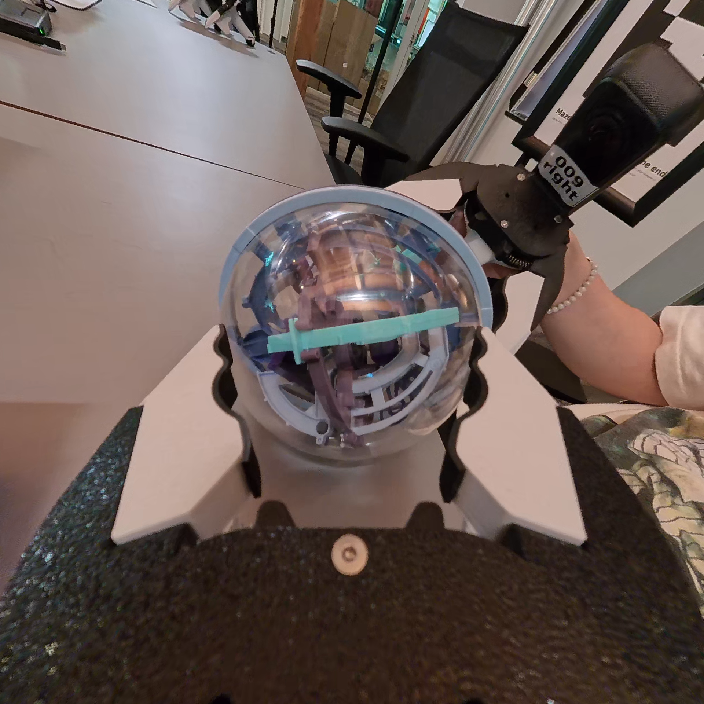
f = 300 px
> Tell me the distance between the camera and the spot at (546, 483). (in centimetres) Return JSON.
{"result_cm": 6.5}
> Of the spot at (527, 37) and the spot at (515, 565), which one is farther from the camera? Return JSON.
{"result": "spot at (527, 37)"}
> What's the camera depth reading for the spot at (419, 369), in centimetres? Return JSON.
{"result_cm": 13.7}
